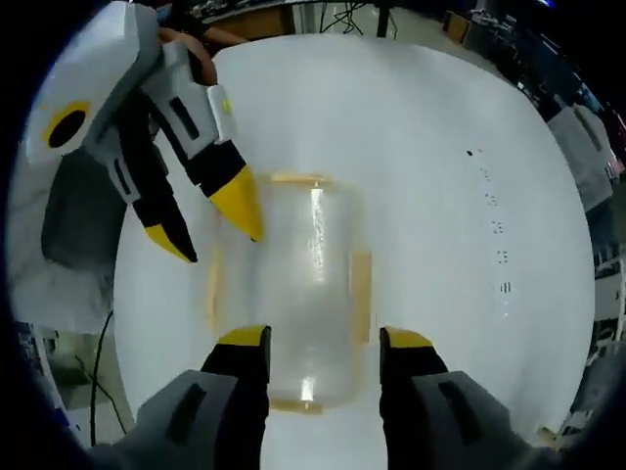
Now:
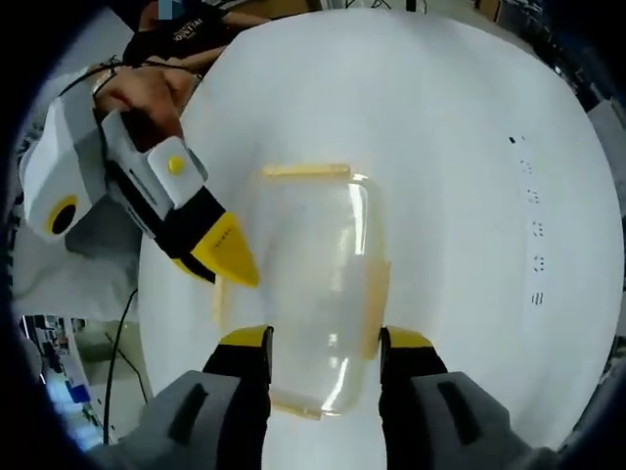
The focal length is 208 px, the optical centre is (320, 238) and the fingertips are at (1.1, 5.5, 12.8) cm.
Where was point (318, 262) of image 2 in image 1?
[305, 263]
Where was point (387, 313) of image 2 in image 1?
[373, 309]
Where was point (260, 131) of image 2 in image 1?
[245, 141]
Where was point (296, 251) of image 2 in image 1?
[284, 252]
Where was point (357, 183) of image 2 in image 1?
[337, 189]
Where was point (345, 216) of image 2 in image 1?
[328, 218]
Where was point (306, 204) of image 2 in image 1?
[291, 207]
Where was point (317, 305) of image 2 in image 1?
[307, 305]
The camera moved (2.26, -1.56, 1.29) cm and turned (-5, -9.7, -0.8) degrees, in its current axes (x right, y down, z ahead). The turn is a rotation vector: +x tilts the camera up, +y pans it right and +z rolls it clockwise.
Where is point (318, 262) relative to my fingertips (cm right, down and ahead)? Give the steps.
In image 1: (305, 263)
Lens distortion: small
Without the rotation = (305, 263) rotated by (5, 9.7, 0.8) degrees = (340, 245)
Shift in x = 340 − 318 = 22 px
Pixels from centre = 340 − 320 = 20 px
Depth = (focal length × move right − pixels from centre × move ahead) ÷ shift = (208 × 2.26 − 20 × 1.29) ÷ 22 = (470.08 − 25.8) ÷ 22 = 444.28 ÷ 22 = 20.2 cm
Right of the camera = (x − centre x) × depth ÷ focal length = (318 − 320) × 20.2 ÷ 208 = -0.2 cm
Down from the camera = (y − centre y) × depth ÷ focal length = (262 − 238) × 20.2 ÷ 208 = 2.3 cm
From the fingertips = (right, down, depth) − fingertips = (-0.2, 2.3, 20.2) − (1.1, 5.5, 12.8) = (-1.3, -3.2, 7.4) cm
Is that point where the fingertips would close? no
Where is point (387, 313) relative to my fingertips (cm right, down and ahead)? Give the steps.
In image 1: (373, 309)
Lens distortion: too large to triangulate
Estimated depth ≈ 17.8 cm
Right of the camera ≈ 6.3 cm
Down from the camera ≈ 7.1 cm
From the fingertips = (right, down, depth) − fingertips = (6.3, 7.1, 17.8) − (1.1, 5.5, 12.8) = (5.2, 1.6, 5.0) cm
Is that point where the fingertips would close? no
